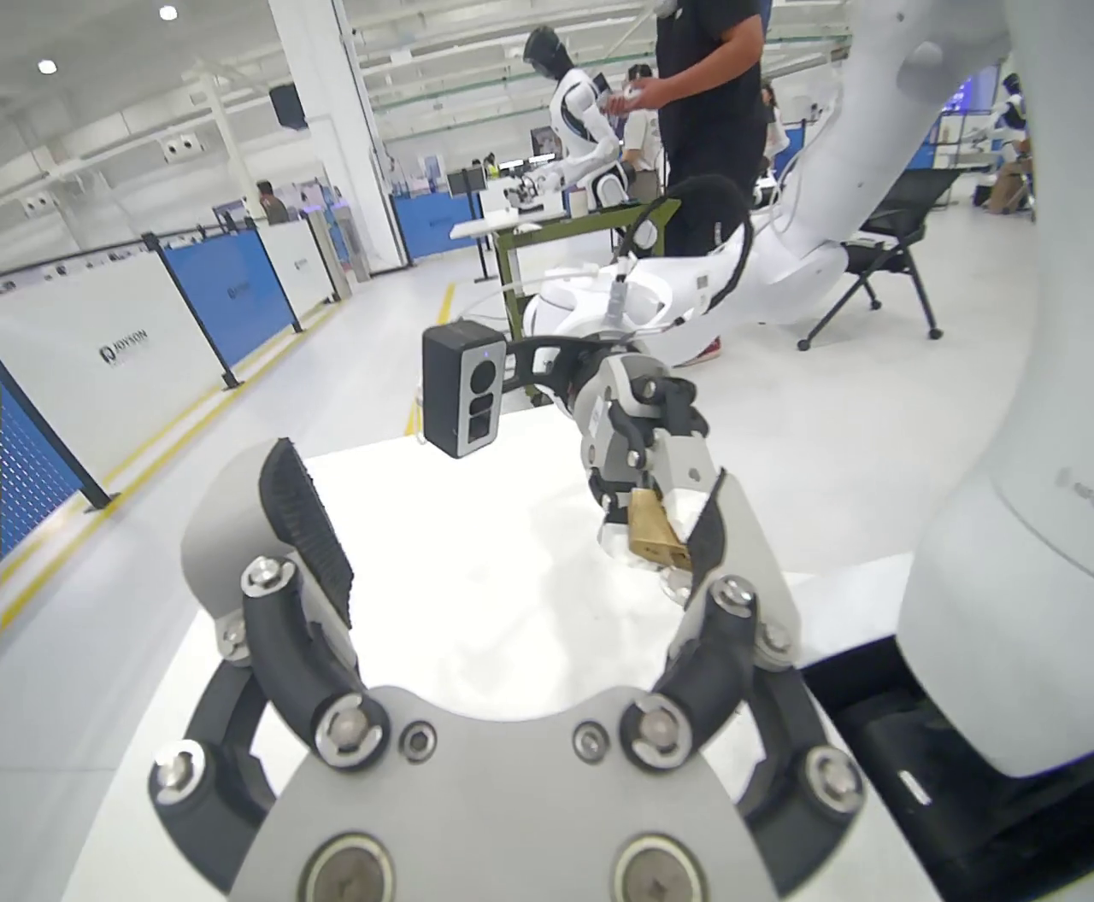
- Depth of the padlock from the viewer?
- Approximately 16.4 centimeters
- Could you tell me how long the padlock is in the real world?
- Approximately 3.4 centimeters
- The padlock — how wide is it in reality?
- Approximately 1.9 centimeters
